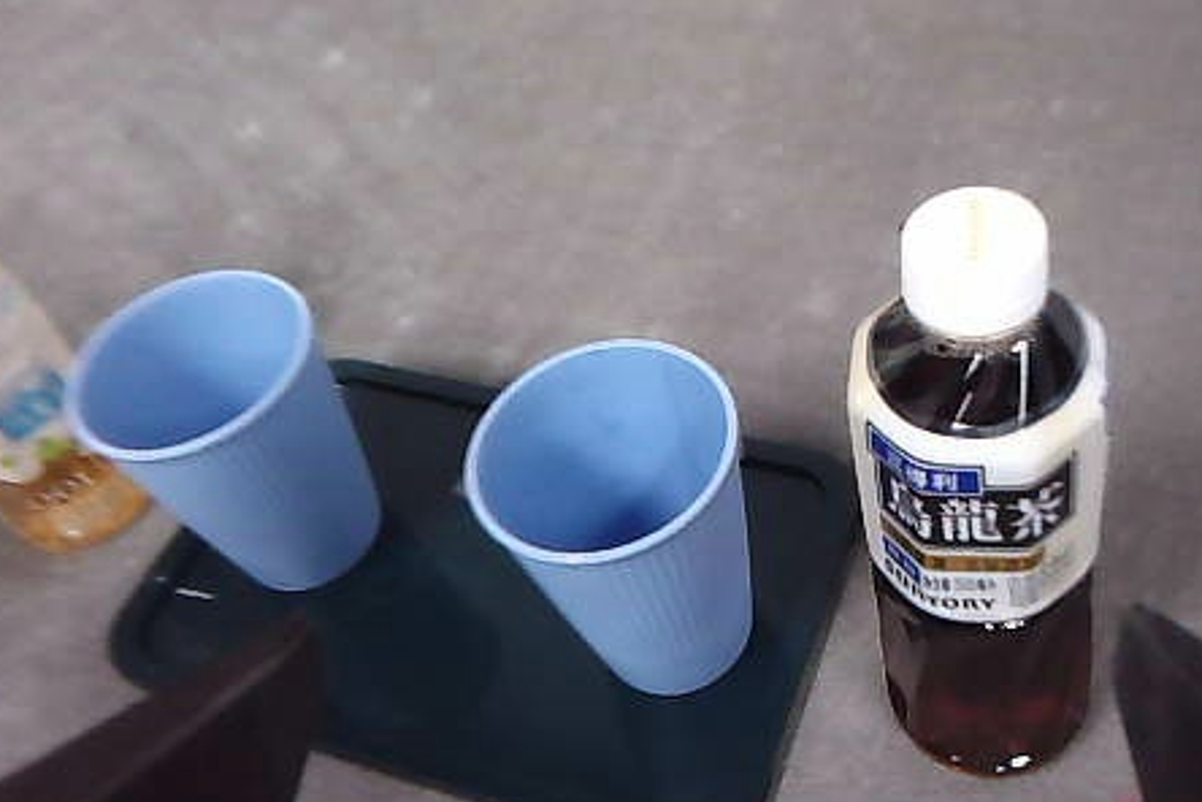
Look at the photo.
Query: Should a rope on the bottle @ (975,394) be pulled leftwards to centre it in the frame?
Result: yes
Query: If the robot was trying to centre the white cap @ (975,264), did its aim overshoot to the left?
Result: yes
